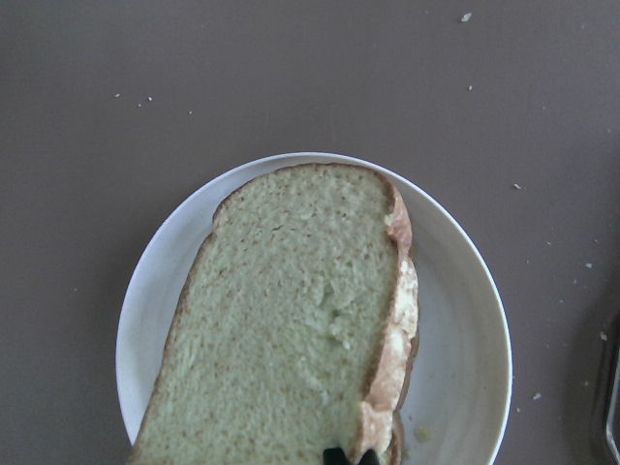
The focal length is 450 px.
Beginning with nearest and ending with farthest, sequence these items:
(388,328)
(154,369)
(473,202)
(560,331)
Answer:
(388,328) < (560,331) < (473,202) < (154,369)

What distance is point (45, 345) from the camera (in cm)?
29.9

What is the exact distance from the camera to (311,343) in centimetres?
15.6

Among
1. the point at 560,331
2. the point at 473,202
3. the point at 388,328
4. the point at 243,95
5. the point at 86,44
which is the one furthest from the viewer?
the point at 86,44

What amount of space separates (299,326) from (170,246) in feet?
0.412

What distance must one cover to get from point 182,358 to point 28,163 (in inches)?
9.47

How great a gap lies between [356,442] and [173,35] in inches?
11.25

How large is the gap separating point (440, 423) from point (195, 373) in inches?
4.74

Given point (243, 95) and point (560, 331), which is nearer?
point (560, 331)

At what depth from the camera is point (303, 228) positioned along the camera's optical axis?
0.582 ft

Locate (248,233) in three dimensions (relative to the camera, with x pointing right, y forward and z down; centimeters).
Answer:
(-2.7, 19.0, 0.1)

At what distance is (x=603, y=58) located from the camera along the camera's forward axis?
0.732 ft

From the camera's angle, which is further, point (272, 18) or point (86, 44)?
point (86, 44)

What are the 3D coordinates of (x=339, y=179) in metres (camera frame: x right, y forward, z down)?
(0.011, 0.178, -0.020)

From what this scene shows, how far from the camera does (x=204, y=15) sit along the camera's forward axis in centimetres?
30.4

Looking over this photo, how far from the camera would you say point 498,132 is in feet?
0.763

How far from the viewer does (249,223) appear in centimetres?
19.2

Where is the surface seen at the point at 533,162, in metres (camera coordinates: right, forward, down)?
(0.112, 0.225, -0.035)

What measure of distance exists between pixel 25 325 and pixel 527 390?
0.313 meters

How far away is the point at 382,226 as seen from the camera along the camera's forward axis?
161 millimetres

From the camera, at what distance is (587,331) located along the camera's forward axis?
0.205m

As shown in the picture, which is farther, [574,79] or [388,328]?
[574,79]

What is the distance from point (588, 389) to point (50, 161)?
359 millimetres
